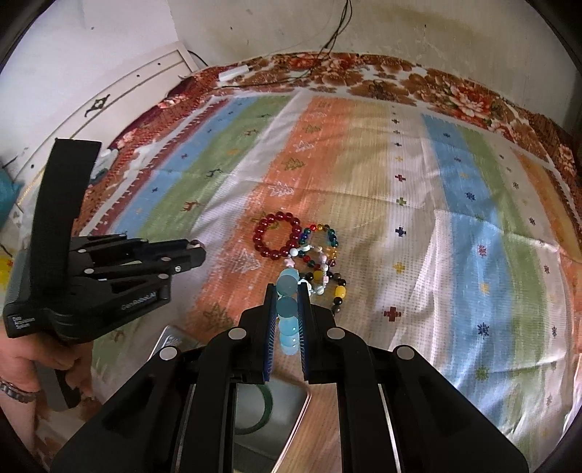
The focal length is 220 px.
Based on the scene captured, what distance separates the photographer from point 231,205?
34.6 cm

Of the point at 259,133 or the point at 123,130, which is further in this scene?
the point at 123,130

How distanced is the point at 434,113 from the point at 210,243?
68.7 cm

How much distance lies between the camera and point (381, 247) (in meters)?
0.271

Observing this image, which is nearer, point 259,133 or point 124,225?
point 124,225

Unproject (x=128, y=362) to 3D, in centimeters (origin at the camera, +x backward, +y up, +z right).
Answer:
(-20.4, -16.5, -21.5)

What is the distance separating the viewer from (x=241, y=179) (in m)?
0.382

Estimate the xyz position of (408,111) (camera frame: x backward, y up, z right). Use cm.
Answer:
(-48.8, 35.3, 33.0)

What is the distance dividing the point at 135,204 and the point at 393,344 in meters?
0.511

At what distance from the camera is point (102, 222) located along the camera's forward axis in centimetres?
37.6

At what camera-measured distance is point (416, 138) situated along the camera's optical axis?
40.6 centimetres

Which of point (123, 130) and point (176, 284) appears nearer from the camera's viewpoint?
point (176, 284)

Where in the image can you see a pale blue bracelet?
(286, 309)

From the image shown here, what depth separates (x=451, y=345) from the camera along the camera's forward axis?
18.5 centimetres

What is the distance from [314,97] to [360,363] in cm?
68.2

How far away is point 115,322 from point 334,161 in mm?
389

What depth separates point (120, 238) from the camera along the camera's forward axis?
160 mm

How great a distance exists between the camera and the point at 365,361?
0.205ft
